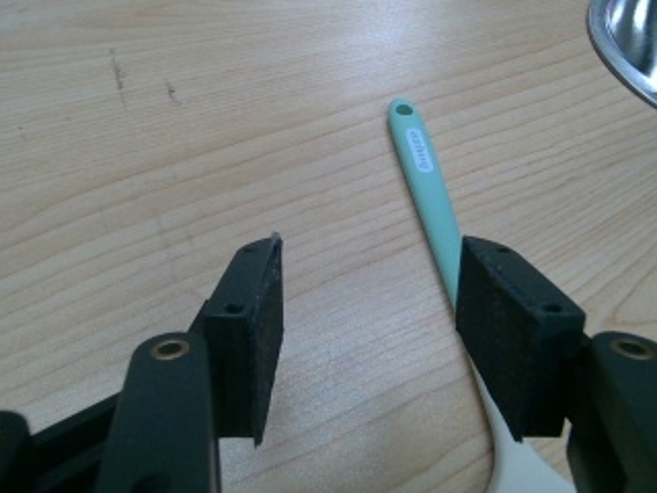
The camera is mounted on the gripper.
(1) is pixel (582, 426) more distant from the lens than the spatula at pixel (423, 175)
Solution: no
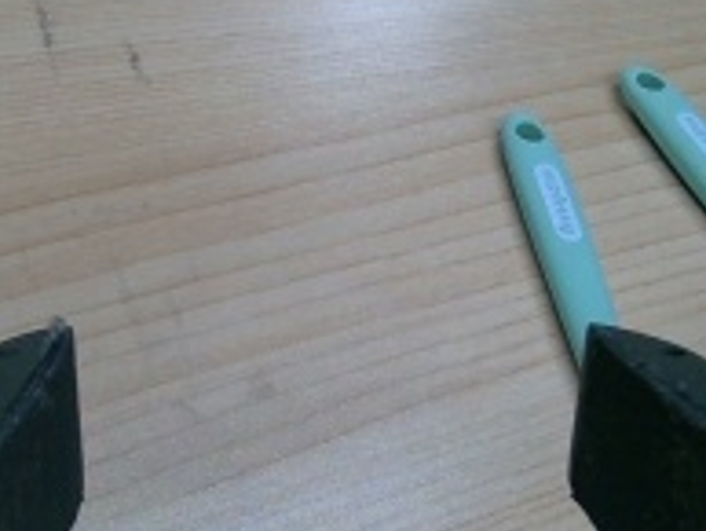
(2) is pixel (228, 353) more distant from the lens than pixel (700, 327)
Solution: no
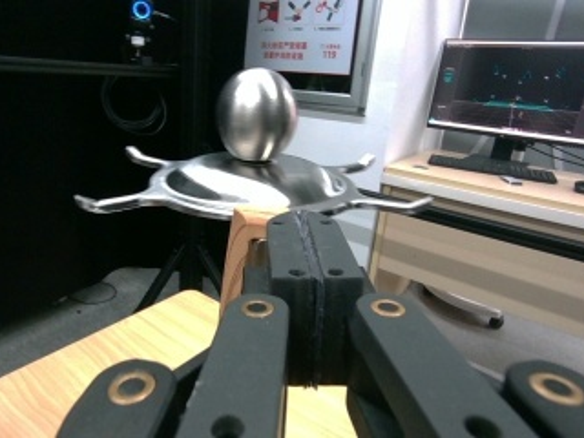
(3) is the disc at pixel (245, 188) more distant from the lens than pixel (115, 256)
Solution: no
